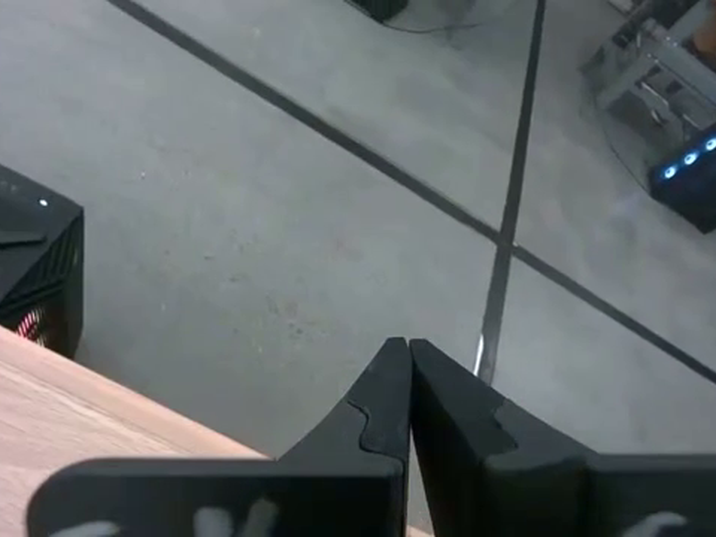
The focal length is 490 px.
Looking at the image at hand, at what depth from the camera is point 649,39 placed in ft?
8.840

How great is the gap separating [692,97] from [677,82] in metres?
0.133

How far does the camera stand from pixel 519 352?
157.1cm

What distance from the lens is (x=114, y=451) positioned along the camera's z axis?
0.500 ft

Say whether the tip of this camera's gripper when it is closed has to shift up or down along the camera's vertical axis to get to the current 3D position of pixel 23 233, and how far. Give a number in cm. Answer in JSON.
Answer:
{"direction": "up", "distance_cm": 6.3}

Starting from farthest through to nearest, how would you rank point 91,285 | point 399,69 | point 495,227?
point 399,69 → point 495,227 → point 91,285

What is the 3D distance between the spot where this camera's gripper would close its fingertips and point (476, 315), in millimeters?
1487

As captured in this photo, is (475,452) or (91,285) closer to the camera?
(475,452)

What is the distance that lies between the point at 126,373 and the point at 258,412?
0.293 meters

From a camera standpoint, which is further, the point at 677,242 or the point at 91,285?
the point at 677,242

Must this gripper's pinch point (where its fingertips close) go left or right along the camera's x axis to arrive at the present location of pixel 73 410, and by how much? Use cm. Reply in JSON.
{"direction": "left", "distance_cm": 10.1}

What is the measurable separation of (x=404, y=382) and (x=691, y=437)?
215.6cm

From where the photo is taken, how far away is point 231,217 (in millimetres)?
1306

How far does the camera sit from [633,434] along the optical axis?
5.316ft

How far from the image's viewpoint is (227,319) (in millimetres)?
1165

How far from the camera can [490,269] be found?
66.22 inches

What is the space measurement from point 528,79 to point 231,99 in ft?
5.772

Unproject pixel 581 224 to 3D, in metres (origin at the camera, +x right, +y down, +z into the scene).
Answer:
(0.979, -0.193, 2.117)

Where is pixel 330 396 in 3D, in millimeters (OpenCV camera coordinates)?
(-67, 313, 1190)

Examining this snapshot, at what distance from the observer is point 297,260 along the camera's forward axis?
1337 millimetres

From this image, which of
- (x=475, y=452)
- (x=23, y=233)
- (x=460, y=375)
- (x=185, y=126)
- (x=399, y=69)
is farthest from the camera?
(x=399, y=69)

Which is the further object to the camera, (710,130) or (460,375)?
(710,130)

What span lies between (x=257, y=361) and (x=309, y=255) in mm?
351

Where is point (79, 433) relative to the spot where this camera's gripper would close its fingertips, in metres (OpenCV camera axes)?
(-0.098, 0.032, 0.041)

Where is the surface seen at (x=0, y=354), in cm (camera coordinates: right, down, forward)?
(-12.5, 3.0, 16.9)

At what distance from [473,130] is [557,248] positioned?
0.615 metres

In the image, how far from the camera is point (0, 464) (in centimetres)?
13.9
